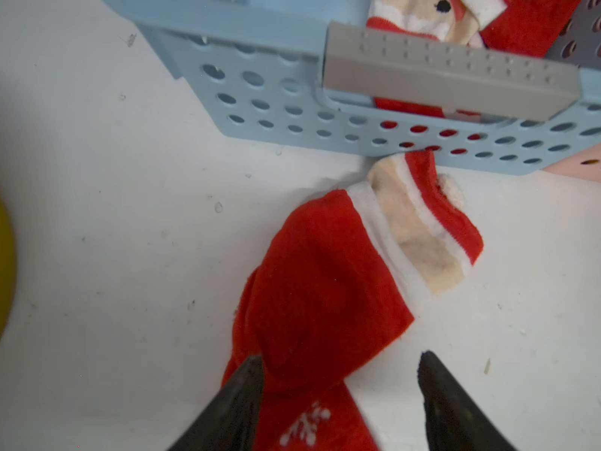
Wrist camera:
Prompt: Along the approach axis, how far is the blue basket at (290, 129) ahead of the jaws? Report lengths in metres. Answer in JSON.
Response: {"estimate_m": 0.074}

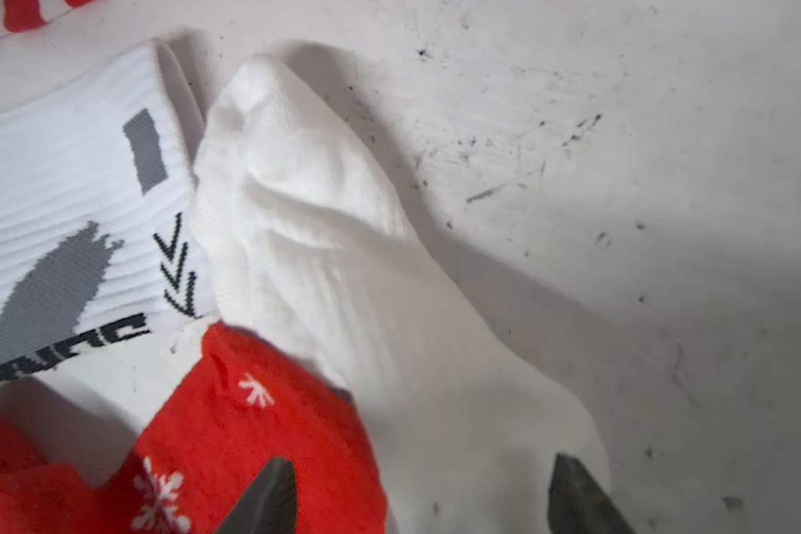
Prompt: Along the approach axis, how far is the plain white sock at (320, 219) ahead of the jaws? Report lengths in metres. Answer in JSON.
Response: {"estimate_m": 0.052}

